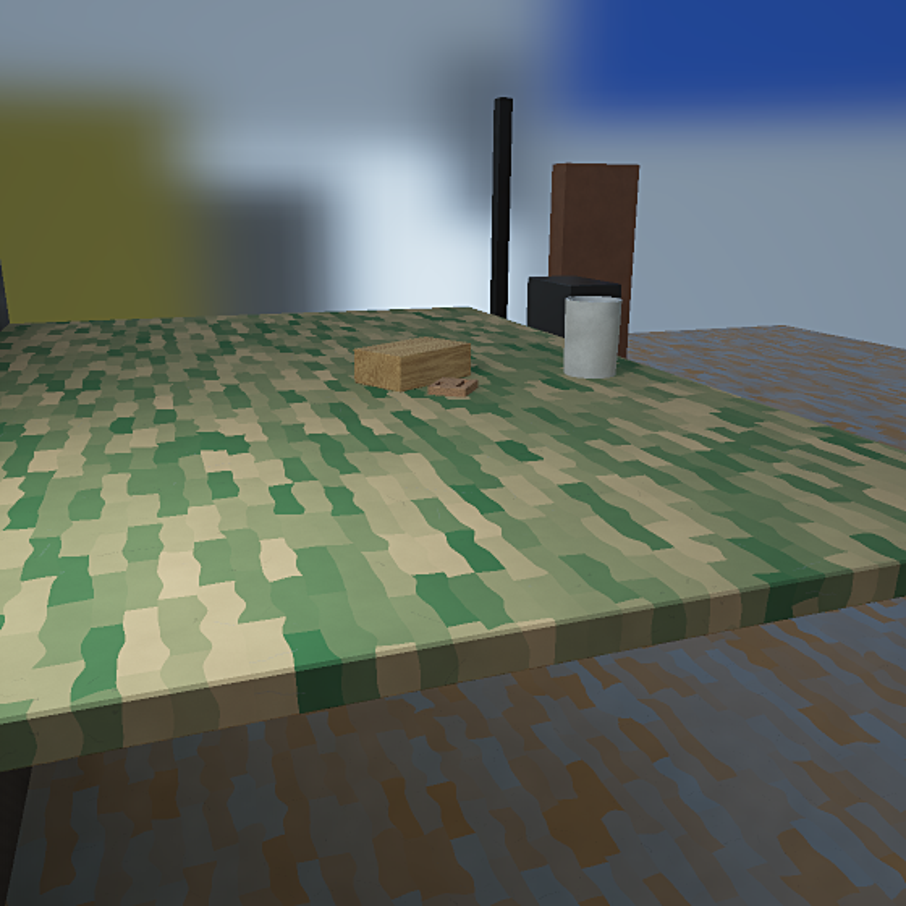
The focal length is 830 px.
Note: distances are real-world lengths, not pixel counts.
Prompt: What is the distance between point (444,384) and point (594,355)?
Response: 0.233 meters

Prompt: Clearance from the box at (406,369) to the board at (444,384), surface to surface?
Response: 0.012 meters

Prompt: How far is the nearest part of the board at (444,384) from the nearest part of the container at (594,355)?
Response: 0.158 meters

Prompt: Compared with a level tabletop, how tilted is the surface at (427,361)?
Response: 89°

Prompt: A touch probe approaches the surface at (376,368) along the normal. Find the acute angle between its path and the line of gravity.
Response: 90°

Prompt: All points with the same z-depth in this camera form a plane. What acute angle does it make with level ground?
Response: 73°

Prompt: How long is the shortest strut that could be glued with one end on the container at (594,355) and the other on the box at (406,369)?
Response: 0.138 meters

